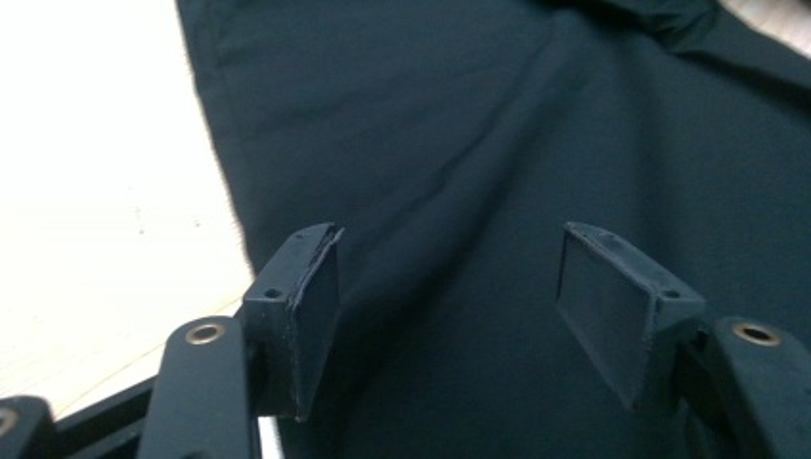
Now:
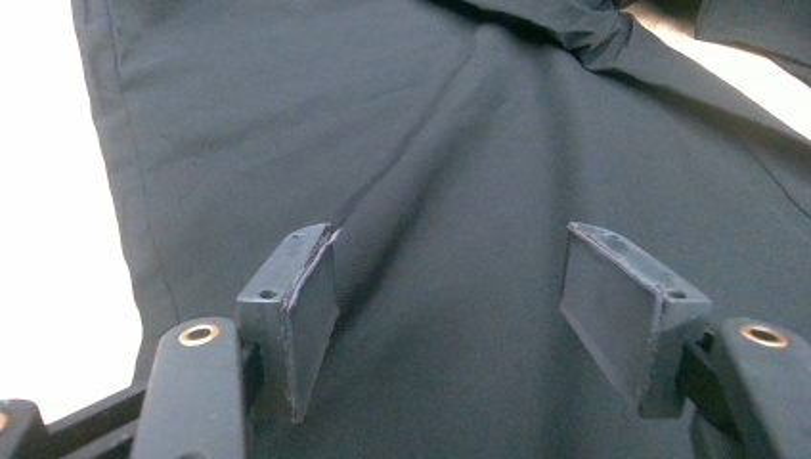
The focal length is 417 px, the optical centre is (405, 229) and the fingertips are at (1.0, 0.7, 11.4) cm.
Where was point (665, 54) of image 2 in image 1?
[751, 37]
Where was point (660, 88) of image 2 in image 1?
[748, 71]
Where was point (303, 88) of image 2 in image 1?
[389, 66]
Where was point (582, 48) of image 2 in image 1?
[665, 31]
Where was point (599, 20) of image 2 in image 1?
[684, 2]
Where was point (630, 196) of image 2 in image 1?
[717, 175]
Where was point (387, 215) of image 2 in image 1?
[466, 197]
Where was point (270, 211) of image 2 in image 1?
[361, 180]
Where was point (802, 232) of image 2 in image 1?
out of view
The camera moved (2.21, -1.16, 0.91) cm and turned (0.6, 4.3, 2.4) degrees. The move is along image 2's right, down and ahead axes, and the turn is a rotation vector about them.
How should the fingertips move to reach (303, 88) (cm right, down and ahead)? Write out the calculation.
In image 1: (389, 66)
Lens distortion: small
Corrected for the turn = (389, 66) rotated by (-0.6, -4.3, -2.4) degrees = (351, 71)
Disparity in x = 351 - 303 = 48 px
Pixels from centre = 351 - 405 = -54 px
Depth = (focal length * move right - pixels from centre * move ahead) / disparity = (417 * 2.21 - (-54) * 0.91) / 48 = (921.57 - (-49.14)) / 48 = 970.71 / 48 = 20.2 cm
Right of the camera = (x - centre x) * depth / focal length = (303 - 405) * 20.2 / 417 = -4.9 cm
Down from the camera = (y - centre y) * depth / focal length = (88 - 229) * 20.2 / 417 = -6.8 cm
From the fingertips = (right, down, depth) - fingertips = (-4.9, -6.8, 20.2) - (1.0, 0.7, 11.4) = (-5.9, -7.5, 8.8) cm
Between the fingers? no
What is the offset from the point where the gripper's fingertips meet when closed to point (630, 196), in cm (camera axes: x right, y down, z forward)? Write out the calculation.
In image 1: (717, 175)
Lens distortion: small
Corrected for the turn = (717, 175) rotated by (-0.6, -4.3, -2.4) degrees = (668, 170)
Disparity in x = 668 - 630 = 38 px
Pixels from centre = 668 - 405 = 263 px
Depth = (focal length * move right - pixels from centre * move ahead) / disparity = (417 * 2.21 - 263 * 0.91) / 38 = (921.57 - 239.33) / 38 = 682.24 / 38 = 18.0 cm
Right of the camera = (x - centre x) * depth / focal length = (630 - 405) * 18.0 / 417 = 9.7 cm
Down from the camera = (y - centre y) * depth / focal length = (196 - 229) * 18.0 / 417 = -1.4 cm
From the fingertips = (right, down, depth) - fingertips = (9.7, -1.4, 18.0) - (1.0, 0.7, 11.4) = (8.7, -2.1, 6.6) cm
Between the fingers? no
